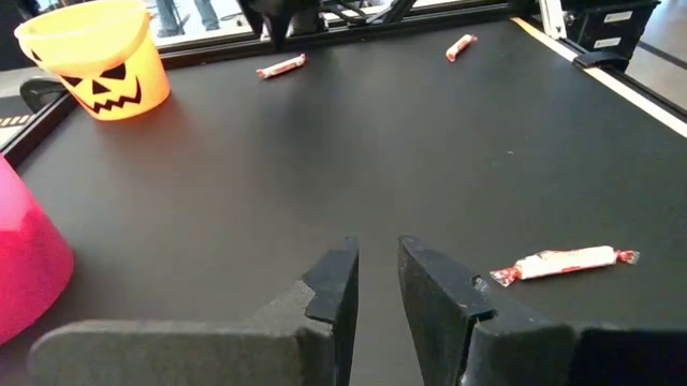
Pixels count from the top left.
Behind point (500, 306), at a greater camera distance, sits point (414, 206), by 23.4 cm.
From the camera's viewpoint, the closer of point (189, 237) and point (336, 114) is point (189, 237).
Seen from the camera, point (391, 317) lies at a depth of 22.7 cm.
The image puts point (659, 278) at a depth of 22.7 cm.
